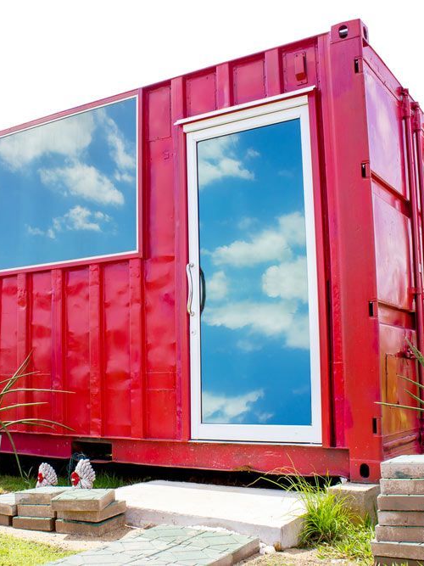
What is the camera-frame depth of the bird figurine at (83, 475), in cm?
485.5
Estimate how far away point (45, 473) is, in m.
5.062
